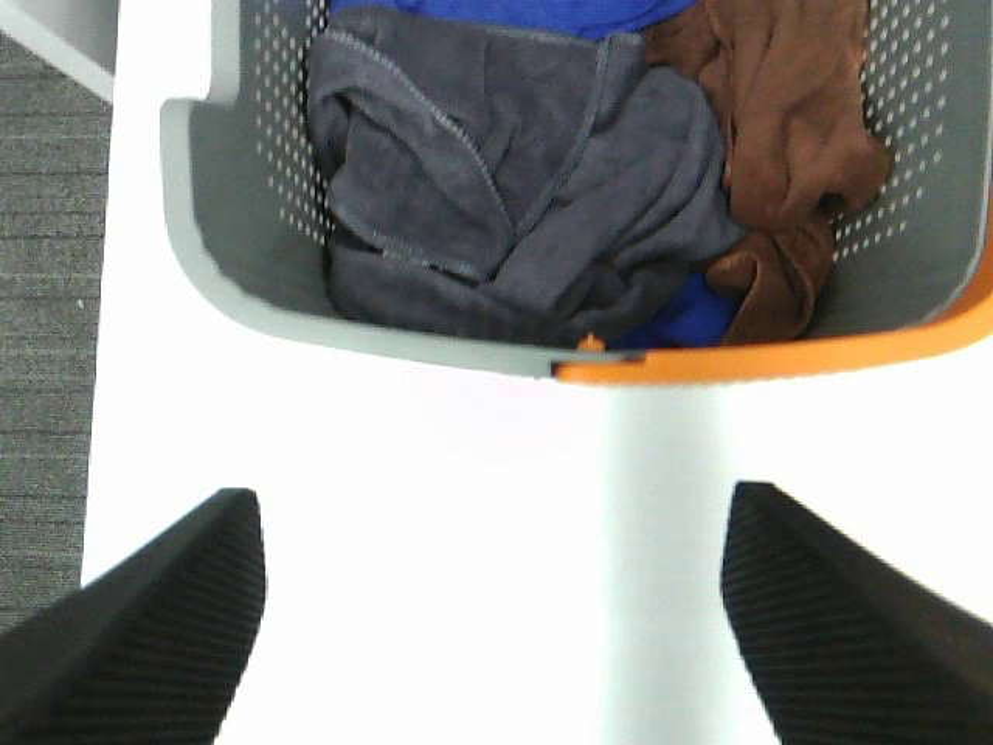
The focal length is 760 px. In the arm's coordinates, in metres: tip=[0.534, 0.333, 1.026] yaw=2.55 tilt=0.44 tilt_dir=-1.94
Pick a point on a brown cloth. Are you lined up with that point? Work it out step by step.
Brown cloth: pixel (790, 140)
Where the gripper would land: (536, 431)
Gap right in the image ≈ 0.108 m
Gap up in the image ≈ 0.130 m
Image right, in the arm's axes = (cos(yaw), sin(yaw)) = (cos(2.55), sin(2.55)) = (-0.830, 0.558)
Image up, in the arm's axes = (-sin(yaw), cos(yaw)) = (-0.558, -0.830)
Move = gap right × image right + gap up × image up = 0.108 × (-0.830, 0.558) + 0.130 × (-0.558, -0.830) = (-0.162, -0.048) m
Goal = tip + move = (0.534, 0.333) + (-0.162, -0.048) = (0.372, 0.285) m
Distance to move = √((-0.162)² + (-0.048)²) = 0.169 m
Lined up (within 0.02 m)? 0.169 ≥ 0.02, so no
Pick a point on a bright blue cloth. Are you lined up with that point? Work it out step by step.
Bright blue cloth: pixel (692, 318)
Where the gripper would land: (536, 431)
Gap right in the image ≈ 0.071 m
Gap up in the image ≈ 0.056 m
Image right, in the arm's axes = (cos(yaw), sin(yaw)) = (cos(2.55), sin(2.55)) = (-0.830, 0.558)
Image up, in the arm's axes = (-sin(yaw), cos(yaw)) = (-0.558, -0.830)
Move = gap right × image right + gap up × image up = 0.071 × (-0.830, 0.558) + 0.056 × (-0.558, -0.830) = (-0.090, -0.007) m
Goal = tip + move = (0.534, 0.333) + (-0.090, -0.007) = (0.444, 0.326) m
Distance to move = √((-0.090)² + (-0.007)²) = 0.090 m
Lined up (within 0.02 m)? 0.090 ≥ 0.02, so no
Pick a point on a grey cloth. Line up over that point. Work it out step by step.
Grey cloth: pixel (511, 187)
Where the gripper would land: (536, 431)
Gap right in the image ≈ -0.011 m
Gap up in the image ≈ 0.119 m
Image right, in the arm's axes = (cos(yaw), sin(yaw)) = (cos(2.55), sin(2.55)) = (-0.830, 0.558)
Image up, in the arm's axes = (-sin(yaw), cos(yaw)) = (-0.558, -0.830)
Move = gap right × image right + gap up × image up = -0.011 × (-0.830, 0.558) + 0.119 × (-0.558, -0.830) = (-0.057, -0.105) m
Goal = tip + move = (0.534, 0.333) + (-0.057, -0.105) = (0.477, 0.228) m
Distance to move = √((-0.057)² + (-0.105)²) = 0.119 m
Lined up before the move (within 0.02 m)? 0.119 ≥ 0.02, so no
